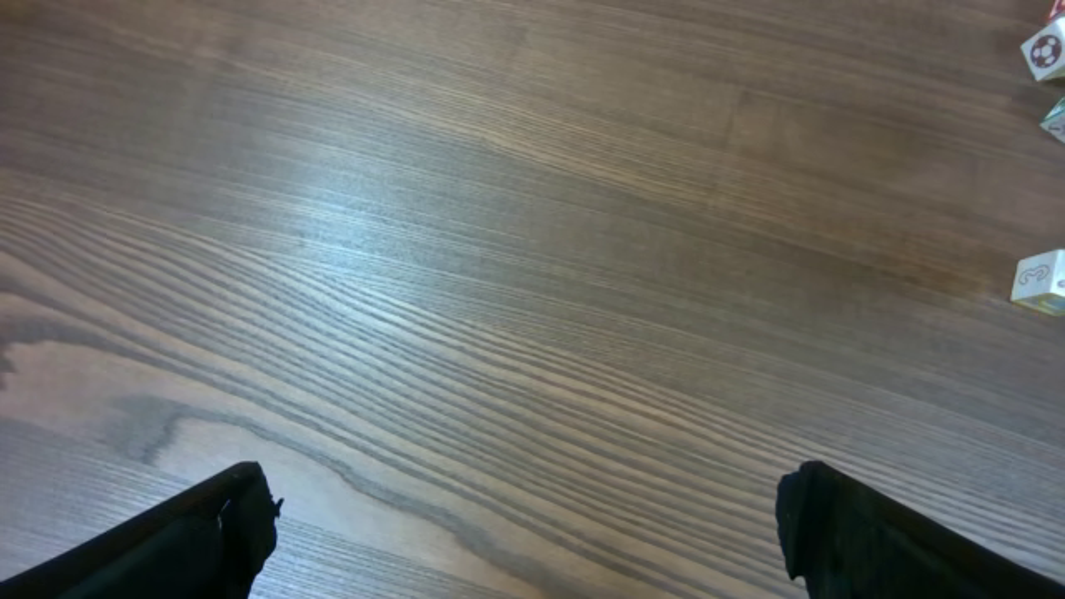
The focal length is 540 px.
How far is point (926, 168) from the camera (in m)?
0.374
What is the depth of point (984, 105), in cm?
38.4
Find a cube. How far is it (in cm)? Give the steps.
Location: (1040, 268)
Edge pixels: (1038, 255), (1038, 310)
Apparent span = 310 - 255 = 55 px
Physical span ≈ 3.6 cm
Depth = focal length · physical span / apparent span = 540 · 3.6 / 55 = 35.3 cm
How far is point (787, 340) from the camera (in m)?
0.351
